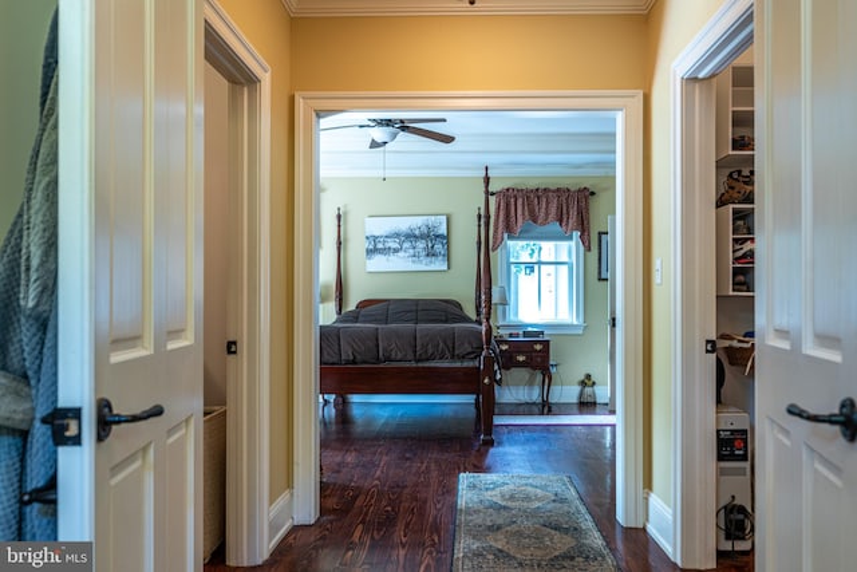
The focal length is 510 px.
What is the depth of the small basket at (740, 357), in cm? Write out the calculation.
Edge pixels: (722, 351), (753, 352)
Physical size ≈ 14.6 cm
Size in the image = √((753 - 722)² + (352 - 351)²) = 31 px
Distance from the camera = focal length · physical size / size in the image = 510 · 14.6 / 31 = 240.2 cm
